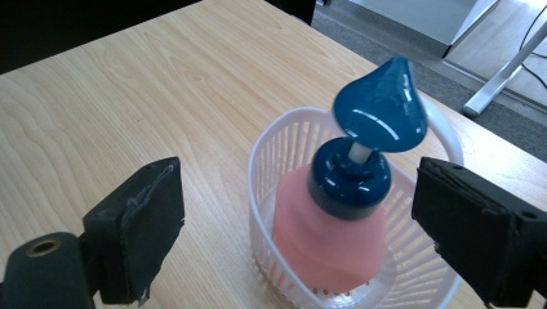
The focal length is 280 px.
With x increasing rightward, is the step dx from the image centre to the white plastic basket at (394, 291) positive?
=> yes
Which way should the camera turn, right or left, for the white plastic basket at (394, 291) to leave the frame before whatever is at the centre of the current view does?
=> left
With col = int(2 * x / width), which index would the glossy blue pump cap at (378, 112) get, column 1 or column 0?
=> column 1
